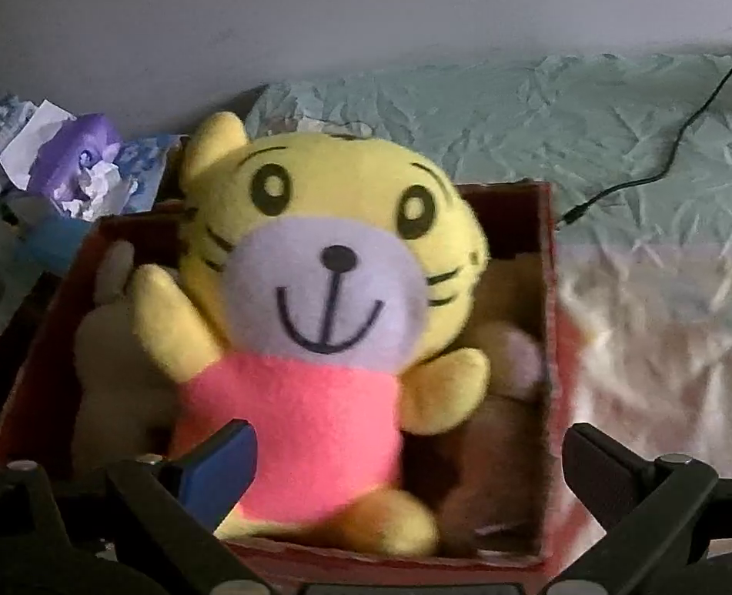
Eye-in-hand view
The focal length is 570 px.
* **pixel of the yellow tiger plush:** column 321, row 312
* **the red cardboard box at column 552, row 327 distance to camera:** 8.7 inches
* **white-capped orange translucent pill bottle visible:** no
